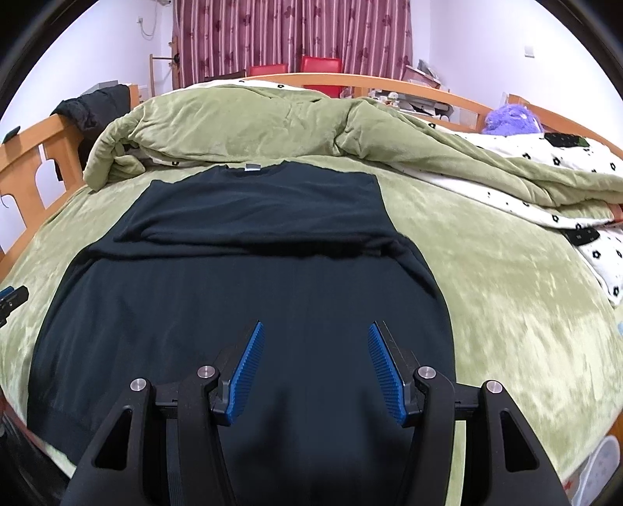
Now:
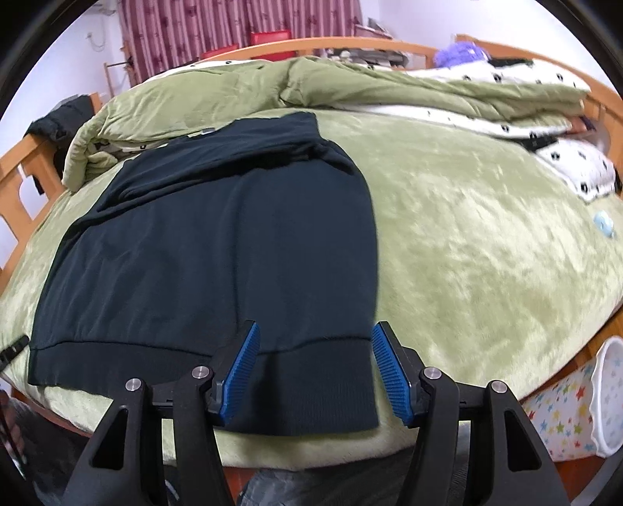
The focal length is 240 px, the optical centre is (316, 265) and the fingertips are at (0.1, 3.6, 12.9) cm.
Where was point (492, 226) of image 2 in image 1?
[544, 365]
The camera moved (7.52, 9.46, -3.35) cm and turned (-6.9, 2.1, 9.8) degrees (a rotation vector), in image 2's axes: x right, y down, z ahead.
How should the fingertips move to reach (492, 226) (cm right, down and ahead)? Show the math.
Same point in image 1: (544, 365)
Lens distortion: too large to triangulate
Estimated depth ~ 21.8 cm
Right of the camera ~ 20.2 cm
Down from the camera ~ -4.5 cm
From the fingertips = (right, down, depth) - fingertips = (20.2, -4.5, 21.8) - (0.1, 3.6, 12.9) = (20.1, -8.1, 8.9) cm
Would closing now pinch that exact spot? no
